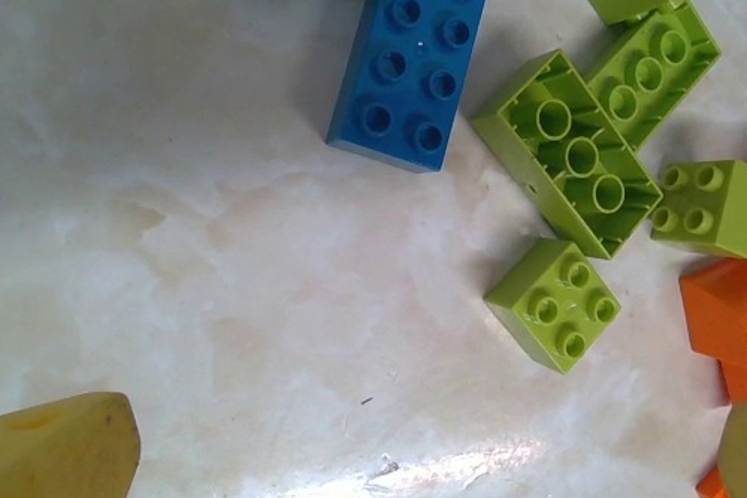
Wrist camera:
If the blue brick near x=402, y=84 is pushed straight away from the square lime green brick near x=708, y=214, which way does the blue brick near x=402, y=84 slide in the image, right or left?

left

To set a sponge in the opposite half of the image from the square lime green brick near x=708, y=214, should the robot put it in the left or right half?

left

